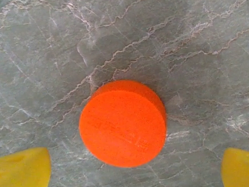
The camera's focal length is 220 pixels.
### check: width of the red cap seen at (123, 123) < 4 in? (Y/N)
Y

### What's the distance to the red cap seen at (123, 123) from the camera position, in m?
0.124 m

